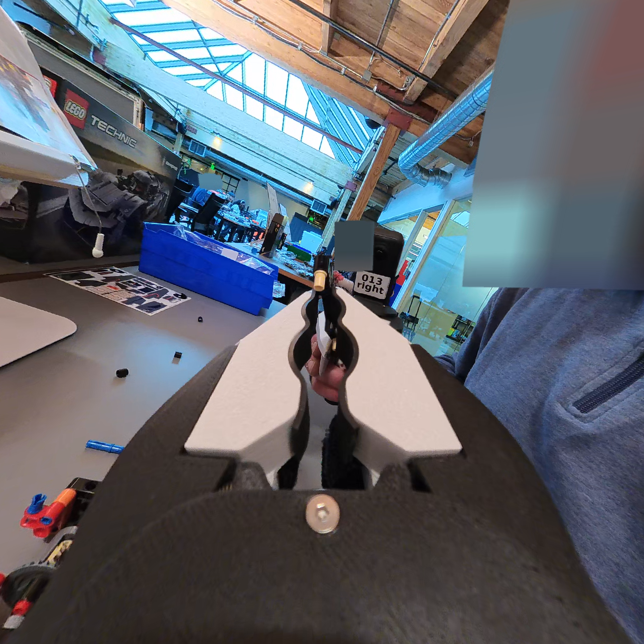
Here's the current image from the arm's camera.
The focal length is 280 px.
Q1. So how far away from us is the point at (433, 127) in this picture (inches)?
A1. 124.7 in

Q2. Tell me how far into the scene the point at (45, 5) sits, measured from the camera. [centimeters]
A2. 453.4 cm

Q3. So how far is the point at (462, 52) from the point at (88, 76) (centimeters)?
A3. 387.8 cm

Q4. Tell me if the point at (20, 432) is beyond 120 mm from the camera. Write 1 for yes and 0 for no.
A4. 1

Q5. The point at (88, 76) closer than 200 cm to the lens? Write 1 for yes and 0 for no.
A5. 1

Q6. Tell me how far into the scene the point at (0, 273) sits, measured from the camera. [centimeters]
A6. 36.8 cm

